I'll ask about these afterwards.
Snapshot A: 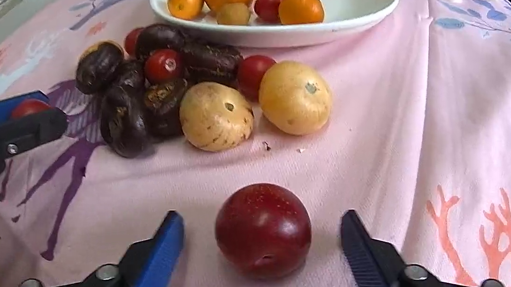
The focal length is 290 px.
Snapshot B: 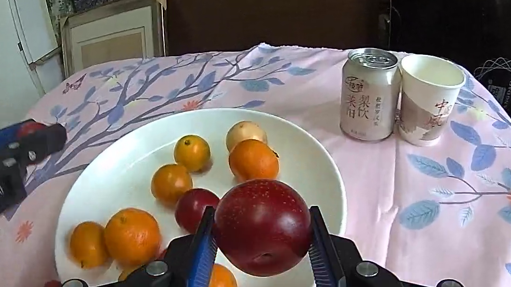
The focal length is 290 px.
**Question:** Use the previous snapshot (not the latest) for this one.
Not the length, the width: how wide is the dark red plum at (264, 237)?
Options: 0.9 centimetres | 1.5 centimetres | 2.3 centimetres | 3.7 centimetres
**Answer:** 3.7 centimetres

